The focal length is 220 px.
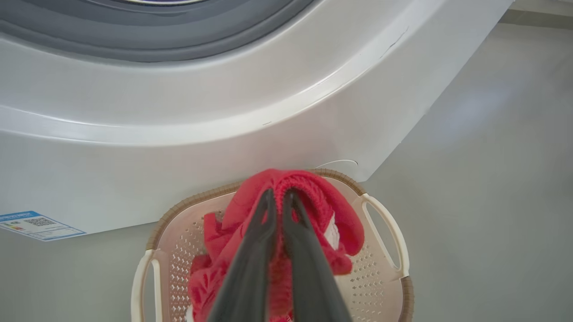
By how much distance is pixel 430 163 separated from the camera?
515mm

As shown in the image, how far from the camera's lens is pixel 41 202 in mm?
230

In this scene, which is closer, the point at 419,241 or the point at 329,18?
the point at 329,18

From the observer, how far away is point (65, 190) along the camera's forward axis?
22.4 cm

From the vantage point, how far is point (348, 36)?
0.602 ft

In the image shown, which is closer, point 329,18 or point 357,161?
point 329,18

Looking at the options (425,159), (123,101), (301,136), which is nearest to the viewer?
(123,101)

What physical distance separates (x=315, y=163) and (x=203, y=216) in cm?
17.5

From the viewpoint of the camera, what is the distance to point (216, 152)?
0.789 feet

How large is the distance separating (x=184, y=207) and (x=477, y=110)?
32.47 inches

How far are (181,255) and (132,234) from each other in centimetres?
14.3

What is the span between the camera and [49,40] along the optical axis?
0.127 meters

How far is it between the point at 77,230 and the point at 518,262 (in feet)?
2.526

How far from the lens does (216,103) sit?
8.13 inches

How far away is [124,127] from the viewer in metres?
0.196

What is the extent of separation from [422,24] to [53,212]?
43.9cm

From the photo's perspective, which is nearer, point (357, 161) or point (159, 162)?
point (159, 162)

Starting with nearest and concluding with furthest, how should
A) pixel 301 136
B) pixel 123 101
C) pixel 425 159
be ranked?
1. pixel 123 101
2. pixel 301 136
3. pixel 425 159

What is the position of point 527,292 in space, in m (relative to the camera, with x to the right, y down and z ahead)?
(0.440, 0.247, 0.371)

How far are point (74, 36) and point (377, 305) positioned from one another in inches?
15.02

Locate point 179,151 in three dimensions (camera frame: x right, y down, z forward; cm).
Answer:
(-10.9, -0.6, 22.5)

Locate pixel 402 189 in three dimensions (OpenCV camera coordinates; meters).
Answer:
(0.249, 0.069, 0.468)

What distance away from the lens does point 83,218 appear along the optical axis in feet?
0.937
